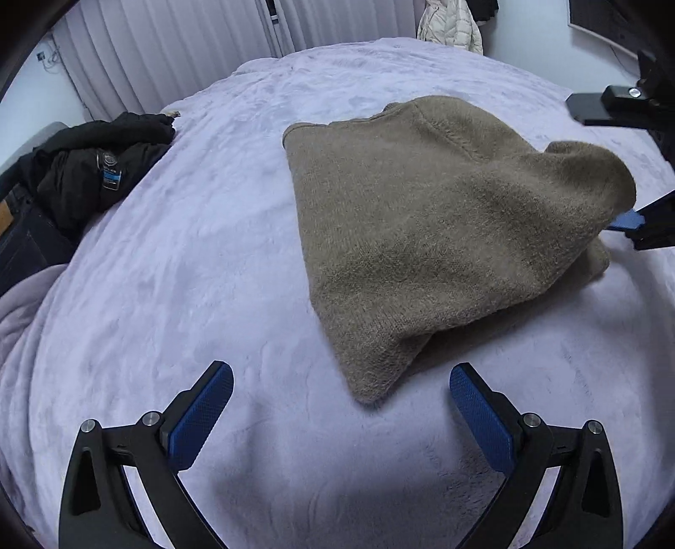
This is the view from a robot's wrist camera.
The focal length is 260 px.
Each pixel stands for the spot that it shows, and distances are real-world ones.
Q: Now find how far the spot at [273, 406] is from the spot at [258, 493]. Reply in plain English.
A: The 3D distance between the spot at [258, 493] and the spot at [273, 406] comes to 5.4 centimeters.
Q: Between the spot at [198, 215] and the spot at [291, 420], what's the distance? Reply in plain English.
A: The estimated distance from the spot at [291, 420] to the spot at [198, 215] is 23.4 centimeters.
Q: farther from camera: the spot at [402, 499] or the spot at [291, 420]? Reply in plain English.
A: Checking the spot at [402, 499] against the spot at [291, 420], the farther from the camera turns out to be the spot at [291, 420].
